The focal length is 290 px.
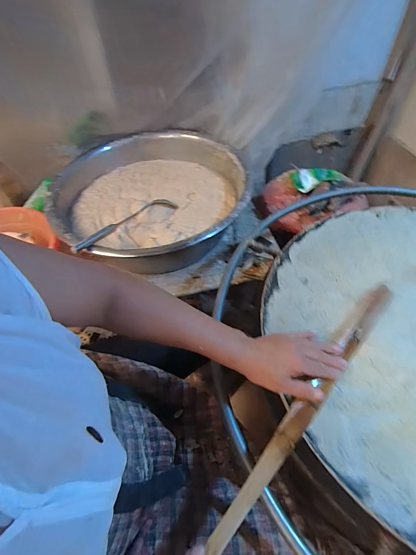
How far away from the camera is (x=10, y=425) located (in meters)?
0.218

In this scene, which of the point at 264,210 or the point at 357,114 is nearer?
the point at 264,210

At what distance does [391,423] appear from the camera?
410 mm

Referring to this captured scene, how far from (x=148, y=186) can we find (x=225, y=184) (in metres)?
0.260

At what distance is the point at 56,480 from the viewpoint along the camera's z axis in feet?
0.777

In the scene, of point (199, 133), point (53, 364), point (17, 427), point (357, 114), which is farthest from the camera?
point (357, 114)

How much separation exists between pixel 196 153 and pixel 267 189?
0.949 ft

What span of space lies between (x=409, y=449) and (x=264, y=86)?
98.8 centimetres

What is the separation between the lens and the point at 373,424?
0.412m

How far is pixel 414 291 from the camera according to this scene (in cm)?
54.2

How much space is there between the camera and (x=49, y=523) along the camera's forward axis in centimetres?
22.7

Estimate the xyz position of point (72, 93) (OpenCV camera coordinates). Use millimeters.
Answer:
(-440, -598, 955)

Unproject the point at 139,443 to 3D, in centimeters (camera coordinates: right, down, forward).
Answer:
(-10.1, 24.5, 43.3)

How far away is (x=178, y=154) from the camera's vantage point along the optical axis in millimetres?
1092

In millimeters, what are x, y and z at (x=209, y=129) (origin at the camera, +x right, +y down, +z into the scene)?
(6, -523, 1042)

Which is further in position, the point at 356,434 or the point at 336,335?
the point at 336,335

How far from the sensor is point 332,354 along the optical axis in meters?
0.448

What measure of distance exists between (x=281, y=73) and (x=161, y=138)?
44.8 centimetres

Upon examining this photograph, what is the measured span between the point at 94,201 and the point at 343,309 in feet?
2.637

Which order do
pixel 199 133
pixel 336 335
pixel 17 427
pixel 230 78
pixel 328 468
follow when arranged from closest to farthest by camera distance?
pixel 17 427
pixel 328 468
pixel 336 335
pixel 230 78
pixel 199 133

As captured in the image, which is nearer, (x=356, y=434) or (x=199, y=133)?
(x=356, y=434)

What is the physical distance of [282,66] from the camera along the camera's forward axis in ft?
2.948

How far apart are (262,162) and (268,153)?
0.034m
